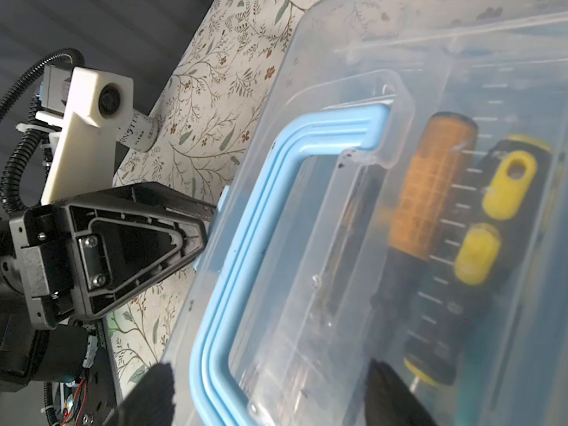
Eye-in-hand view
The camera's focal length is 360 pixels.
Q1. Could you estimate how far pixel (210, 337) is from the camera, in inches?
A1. 7.1 in

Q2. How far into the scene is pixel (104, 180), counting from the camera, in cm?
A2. 24.8 cm

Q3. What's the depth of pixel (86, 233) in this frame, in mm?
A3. 203 mm

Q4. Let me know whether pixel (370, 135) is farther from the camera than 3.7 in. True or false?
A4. true

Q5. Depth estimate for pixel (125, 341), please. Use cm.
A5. 44.9 cm

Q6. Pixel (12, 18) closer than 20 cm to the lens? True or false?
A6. false

